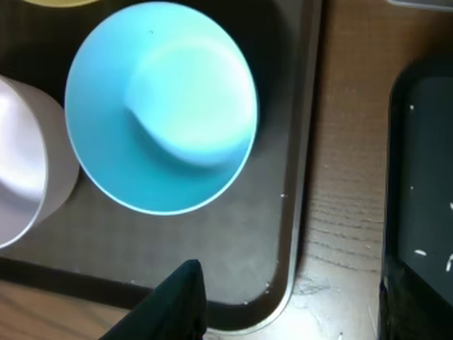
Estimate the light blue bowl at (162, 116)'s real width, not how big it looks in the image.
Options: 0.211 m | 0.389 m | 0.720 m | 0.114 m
0.114 m

